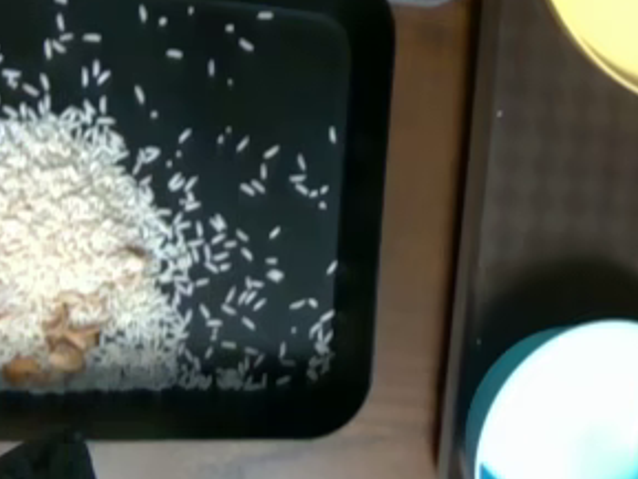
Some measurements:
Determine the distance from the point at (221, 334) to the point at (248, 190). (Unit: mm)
63 mm
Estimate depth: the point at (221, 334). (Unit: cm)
31.5 cm
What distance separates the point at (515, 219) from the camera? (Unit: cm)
33.3 cm
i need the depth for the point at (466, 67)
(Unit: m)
0.327 m
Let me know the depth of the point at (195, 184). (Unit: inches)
12.2 in
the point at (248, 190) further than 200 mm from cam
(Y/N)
Y
